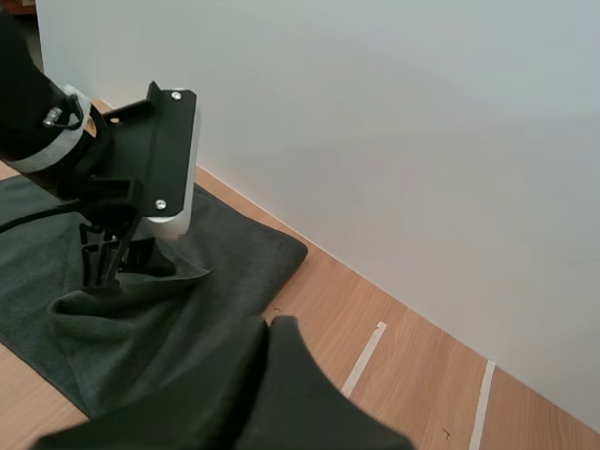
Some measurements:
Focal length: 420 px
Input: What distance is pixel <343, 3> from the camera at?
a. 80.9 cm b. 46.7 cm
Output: b. 46.7 cm
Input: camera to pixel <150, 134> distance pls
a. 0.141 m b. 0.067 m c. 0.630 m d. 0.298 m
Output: d. 0.298 m
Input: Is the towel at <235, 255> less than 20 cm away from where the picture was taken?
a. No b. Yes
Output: a. No
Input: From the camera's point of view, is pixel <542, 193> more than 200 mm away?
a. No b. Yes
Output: b. Yes
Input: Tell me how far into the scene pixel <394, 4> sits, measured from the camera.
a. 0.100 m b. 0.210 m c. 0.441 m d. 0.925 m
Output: c. 0.441 m
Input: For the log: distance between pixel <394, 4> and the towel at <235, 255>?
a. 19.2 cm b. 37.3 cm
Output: b. 37.3 cm
